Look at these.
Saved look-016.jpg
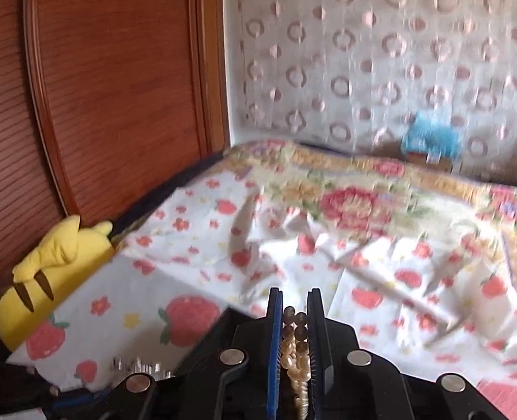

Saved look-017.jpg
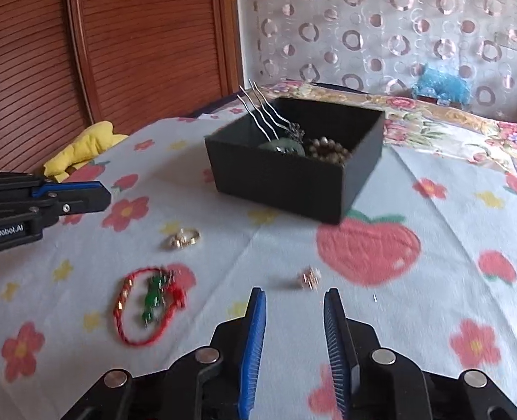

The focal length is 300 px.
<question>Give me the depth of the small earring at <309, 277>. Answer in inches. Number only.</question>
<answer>7.7</answer>
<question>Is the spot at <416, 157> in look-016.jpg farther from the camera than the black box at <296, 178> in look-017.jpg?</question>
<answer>yes</answer>
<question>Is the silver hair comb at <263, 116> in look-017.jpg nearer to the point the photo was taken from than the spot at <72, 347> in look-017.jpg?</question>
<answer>no</answer>
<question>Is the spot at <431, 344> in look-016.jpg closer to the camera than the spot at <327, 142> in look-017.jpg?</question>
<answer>no</answer>
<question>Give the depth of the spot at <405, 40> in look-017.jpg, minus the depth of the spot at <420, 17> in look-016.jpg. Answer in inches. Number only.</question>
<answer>9.9</answer>
